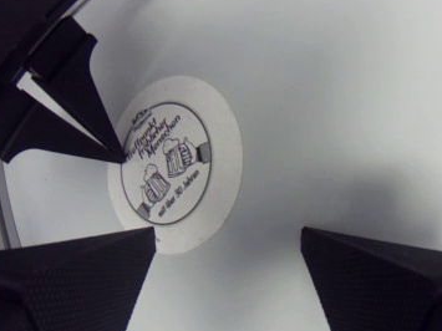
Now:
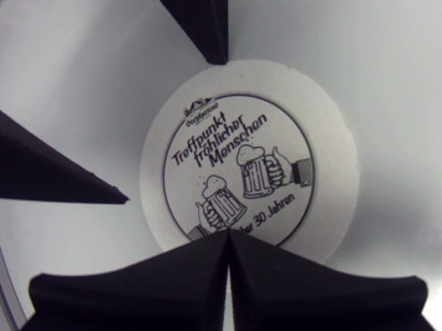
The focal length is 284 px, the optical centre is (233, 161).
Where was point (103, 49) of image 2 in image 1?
[104, 50]
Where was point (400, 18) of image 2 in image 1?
out of view
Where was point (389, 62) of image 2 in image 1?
[310, 10]
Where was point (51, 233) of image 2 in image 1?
[66, 210]
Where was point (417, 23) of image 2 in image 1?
out of view
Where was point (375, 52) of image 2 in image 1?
[299, 6]
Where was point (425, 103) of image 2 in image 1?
[343, 32]
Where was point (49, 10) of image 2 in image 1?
hidden
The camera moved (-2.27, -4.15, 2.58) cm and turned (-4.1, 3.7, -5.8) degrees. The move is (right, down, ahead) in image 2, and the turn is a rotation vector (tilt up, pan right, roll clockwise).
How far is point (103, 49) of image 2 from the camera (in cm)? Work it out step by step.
Match in image 1: (104, 50)
Lens distortion: too large to triangulate
Depth by eye ≈ 16.2 cm
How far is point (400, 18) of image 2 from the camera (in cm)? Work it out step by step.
Match in image 1: out of view, so can't triangulate
Depth by eye ≈ 9.3 cm
